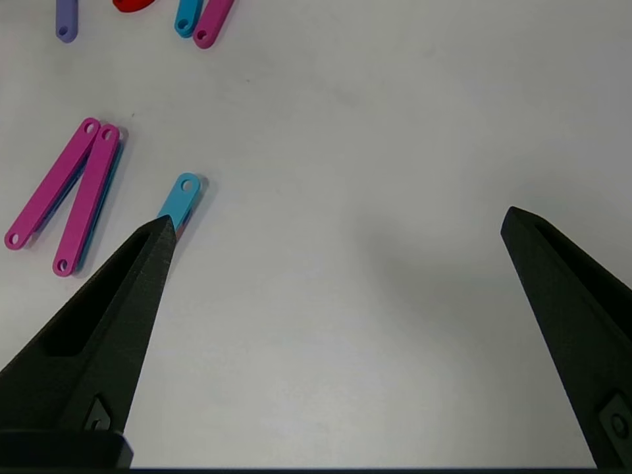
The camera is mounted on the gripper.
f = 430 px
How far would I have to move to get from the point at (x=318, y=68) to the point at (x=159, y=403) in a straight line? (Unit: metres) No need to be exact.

0.28 metres

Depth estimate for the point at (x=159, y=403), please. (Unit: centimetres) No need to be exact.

30 centimetres

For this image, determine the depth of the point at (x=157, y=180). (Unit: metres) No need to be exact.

0.34 metres

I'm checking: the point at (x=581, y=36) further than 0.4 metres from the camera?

no

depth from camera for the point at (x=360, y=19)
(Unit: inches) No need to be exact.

13 inches

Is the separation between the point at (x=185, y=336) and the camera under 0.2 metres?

no

